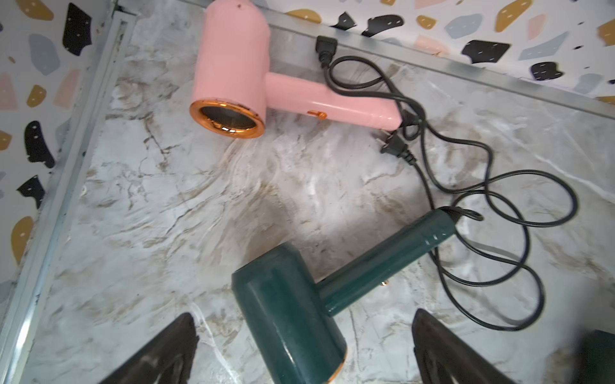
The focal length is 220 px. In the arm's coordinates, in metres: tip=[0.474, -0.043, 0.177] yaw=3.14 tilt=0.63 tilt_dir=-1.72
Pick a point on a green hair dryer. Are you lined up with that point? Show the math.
Green hair dryer: at (286, 315)
Going straight down, the gripper lands at: (292, 278)
Error right in the image ≈ -0.006 m
Error up in the image ≈ -0.027 m
Image right, in the arm's axes = (cos(yaw), sin(yaw)) = (cos(3.14), sin(3.14)) = (-1.000, 0.002)
Image up, in the arm's axes = (-sin(yaw), cos(yaw)) = (-0.002, -1.000)
Move = error right × image right + error up × image up = -0.006 × (-1.000, 0.002) + (-0.027) × (-0.002, -1.000) = (0.006, 0.027) m
Goal = tip + move = (0.474, -0.043) + (0.006, 0.027) = (0.480, -0.016) m
Distance to move = √(0.006² + 0.027²) = 0.028 m
Lined up (within 0.02 m)? 0.028 ≥ 0.02, so no
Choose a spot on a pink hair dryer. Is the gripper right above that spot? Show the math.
Pink hair dryer: at (233, 67)
Going straight down, the gripper lands at: (292, 278)
Error right in the image ≈ -0.057 m
Error up in the image ≈ 0.182 m
Image right, in the arm's axes = (cos(yaw), sin(yaw)) = (cos(3.14), sin(3.14)) = (-1.000, 0.002)
Image up, in the arm's axes = (-sin(yaw), cos(yaw)) = (-0.002, -1.000)
Move = error right × image right + error up × image up = -0.057 × (-1.000, 0.002) + 0.182 × (-0.002, -1.000) = (0.057, -0.182) m
Goal = tip + move = (0.474, -0.043) + (0.057, -0.182) = (0.531, -0.225) m
Distance to move = √(0.057² + (-0.182)²) = 0.191 m
Lined up (within 0.02 m)? 0.191 ≥ 0.02, so no
